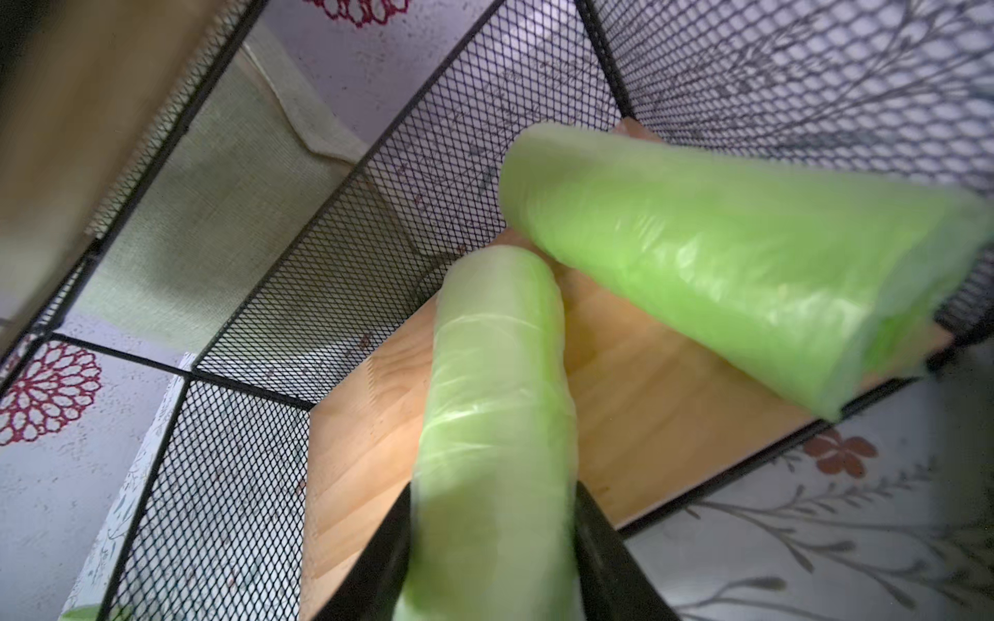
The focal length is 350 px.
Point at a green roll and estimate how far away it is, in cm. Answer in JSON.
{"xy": [492, 565], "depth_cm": 7.5}
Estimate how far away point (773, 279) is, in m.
0.076
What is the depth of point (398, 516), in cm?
8.0
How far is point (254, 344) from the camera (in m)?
0.232
